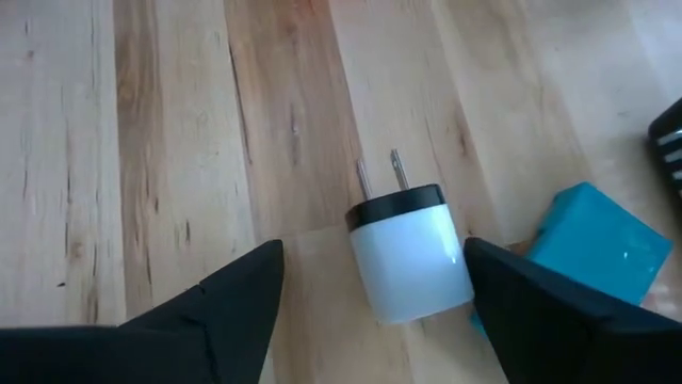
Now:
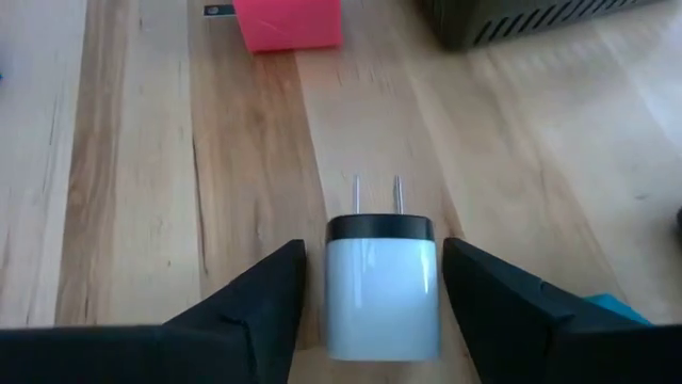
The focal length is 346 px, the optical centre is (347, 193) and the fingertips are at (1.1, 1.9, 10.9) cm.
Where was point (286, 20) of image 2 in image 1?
out of view
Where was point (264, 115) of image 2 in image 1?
[295, 25]
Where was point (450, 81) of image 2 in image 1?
[465, 4]
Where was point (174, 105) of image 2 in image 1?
[208, 9]
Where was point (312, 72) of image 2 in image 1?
out of view
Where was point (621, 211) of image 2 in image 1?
[605, 125]
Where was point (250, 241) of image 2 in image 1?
[288, 137]
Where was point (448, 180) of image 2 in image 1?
[460, 94]
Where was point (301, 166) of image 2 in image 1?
[330, 77]
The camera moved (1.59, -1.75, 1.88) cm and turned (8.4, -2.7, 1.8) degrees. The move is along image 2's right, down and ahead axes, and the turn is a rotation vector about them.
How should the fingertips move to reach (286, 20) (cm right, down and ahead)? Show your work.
In image 1: out of view, so can't triangulate
Depth by eye ≈ 12.9 cm
Right of the camera = (x - centre x) · depth / focal length = (286 - 347) · 12.9 / 346 = -2.3 cm
Down from the camera = (y - centre y) · depth / focal length = (20 - 193) · 12.9 / 346 = -6.5 cm
From the fingertips = (right, down, depth) - fingertips = (-2.3, -6.5, 12.9) - (1.1, 1.9, 10.9) = (-3.4, -8.4, 2.0) cm
Would the fingertips close on that exact spot? no
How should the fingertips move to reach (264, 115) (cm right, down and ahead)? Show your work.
In image 1: (295, 25)
Lens distortion: small
Corrected for the turn = (295, 25) rotated by (-8.4, 2.7, -1.8) degrees = (310, 86)
Parallax in x = 310 - 264 = 46 px
Pixels from centre = 310 - 347 = -37 px
Depth = (focal length · move right - pixels from centre · move ahead) / parallax = (346 · 1.59 - (-37) · 1.88) / 46 = (550.14 - (-69.56)) / 46 = 619.7 / 46 = 13.5 cm
Right of the camera = (x - centre x) · depth / focal length = (264 - 347) · 13.5 / 346 = -3.2 cm
Down from the camera = (y - centre y) · depth / focal length = (115 - 193) · 13.5 / 346 = -3.0 cm
From the fingertips = (right, down, depth) - fingertips = (-3.2, -3.0, 13.5) - (1.1, 1.9, 10.9) = (-4.3, -4.9, 2.6) cm
Would the fingertips close on that exact spot? no
